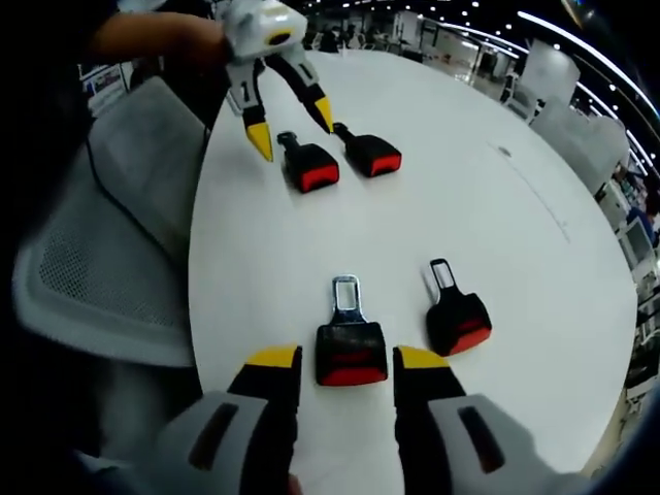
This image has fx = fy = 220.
1. Report the depth value at pixel 298,255. Report lengths in m. A rough figure will do.
About 0.20 metres.
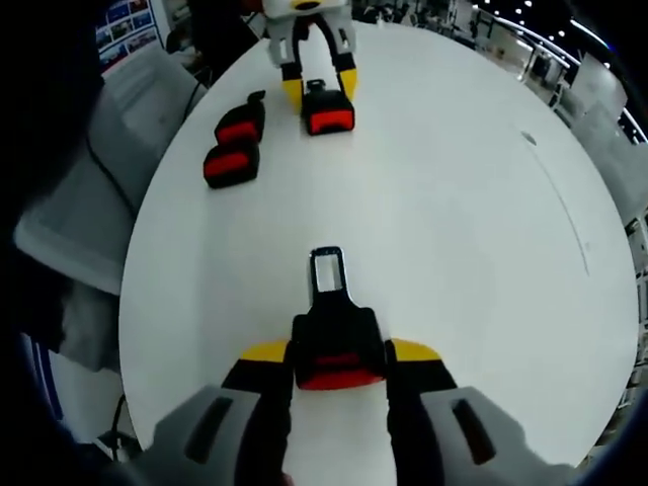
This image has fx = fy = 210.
2. Report the depth value at pixel 490,222. Report lengths in m. A rough figure will do.
About 0.16 metres.
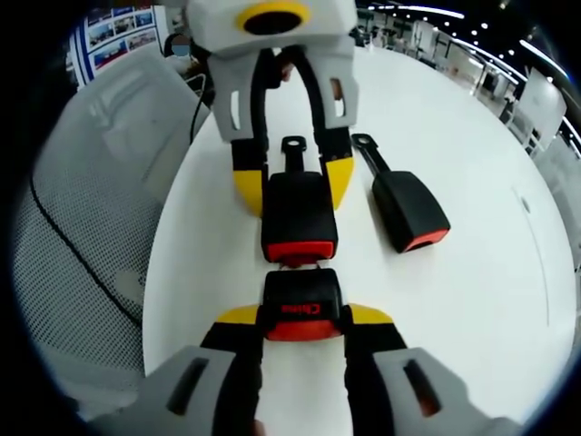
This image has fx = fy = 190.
3. Report the depth value at pixel 336,182. Report lengths in m. A rough figure will do.
About 0.13 metres.
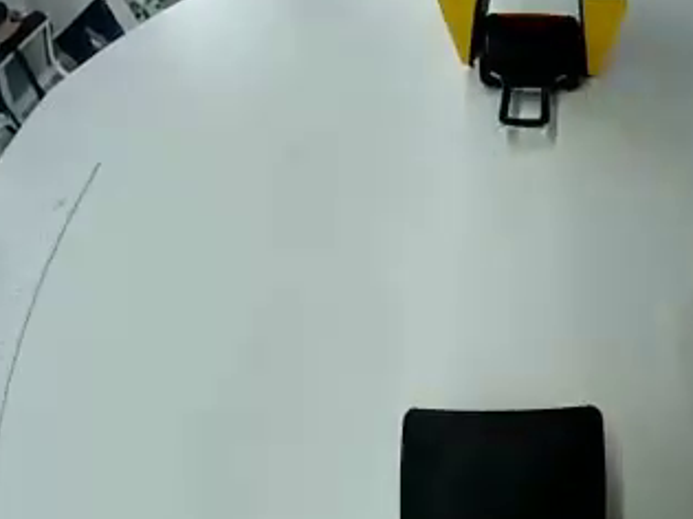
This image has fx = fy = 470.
4. Report the depth value at pixel 170,374. Report lengths in m. A rough figure will do.
About 0.19 metres.
